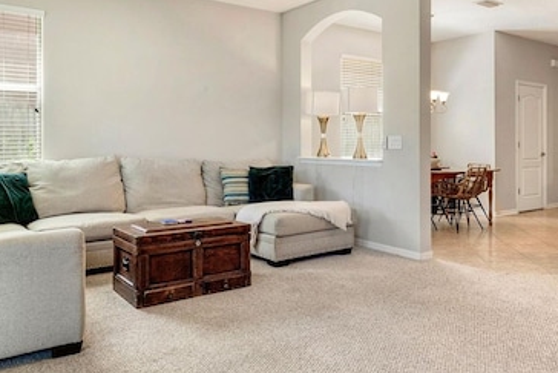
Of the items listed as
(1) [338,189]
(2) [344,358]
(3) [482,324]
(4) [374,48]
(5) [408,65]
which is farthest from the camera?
(4) [374,48]

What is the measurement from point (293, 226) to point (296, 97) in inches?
83.5

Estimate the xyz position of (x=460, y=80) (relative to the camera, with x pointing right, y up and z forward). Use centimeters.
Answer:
(287, 169, 773)

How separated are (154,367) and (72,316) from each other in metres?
0.50

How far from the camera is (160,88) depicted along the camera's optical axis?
17.4ft

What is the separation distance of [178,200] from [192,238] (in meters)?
1.56

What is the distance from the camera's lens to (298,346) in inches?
107

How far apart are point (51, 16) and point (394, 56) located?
3337 mm

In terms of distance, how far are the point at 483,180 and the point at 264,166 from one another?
2.90 m

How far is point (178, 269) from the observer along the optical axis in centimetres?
349

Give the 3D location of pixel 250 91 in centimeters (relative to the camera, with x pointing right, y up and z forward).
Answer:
(-35, 118, 599)

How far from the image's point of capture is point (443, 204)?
6.88 m

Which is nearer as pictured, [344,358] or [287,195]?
[344,358]

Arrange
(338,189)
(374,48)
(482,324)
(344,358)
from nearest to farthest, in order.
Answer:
(344,358) → (482,324) → (338,189) → (374,48)

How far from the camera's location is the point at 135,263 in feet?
10.9

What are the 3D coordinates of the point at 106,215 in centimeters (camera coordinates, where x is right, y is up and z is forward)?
(-149, -24, 430)

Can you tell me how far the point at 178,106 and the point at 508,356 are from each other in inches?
159

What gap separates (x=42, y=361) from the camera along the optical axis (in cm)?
254

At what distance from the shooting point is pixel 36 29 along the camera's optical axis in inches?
180

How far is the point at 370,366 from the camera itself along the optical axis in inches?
98.3

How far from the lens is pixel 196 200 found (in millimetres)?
5156

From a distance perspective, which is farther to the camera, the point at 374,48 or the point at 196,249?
the point at 374,48

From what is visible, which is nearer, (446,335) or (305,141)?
(446,335)
